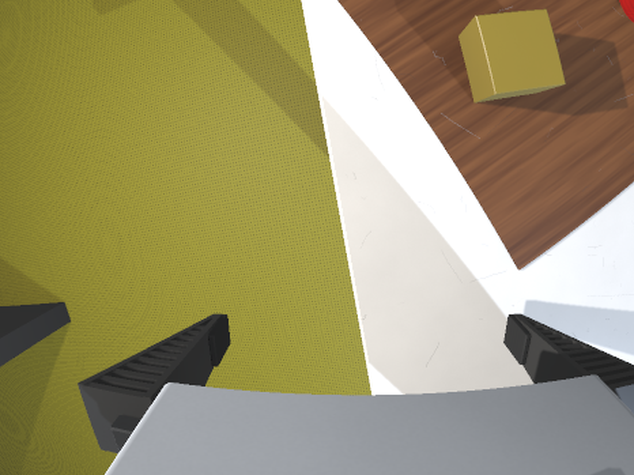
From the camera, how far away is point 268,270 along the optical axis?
4.000 feet

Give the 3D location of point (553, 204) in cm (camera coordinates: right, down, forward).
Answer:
(13.8, -1.8, 20.6)

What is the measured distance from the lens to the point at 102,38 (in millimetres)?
1123

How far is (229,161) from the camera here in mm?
1160

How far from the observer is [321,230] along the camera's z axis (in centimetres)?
117.1

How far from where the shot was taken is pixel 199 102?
1133 mm

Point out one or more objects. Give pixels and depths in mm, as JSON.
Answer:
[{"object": "cube", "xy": [510, 55], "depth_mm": 157}]

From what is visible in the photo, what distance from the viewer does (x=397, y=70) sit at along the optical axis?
0.202 metres

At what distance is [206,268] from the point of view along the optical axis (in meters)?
1.246

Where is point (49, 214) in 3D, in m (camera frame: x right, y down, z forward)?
(-1.015, -0.073, 1.291)

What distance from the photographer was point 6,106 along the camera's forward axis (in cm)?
122.7
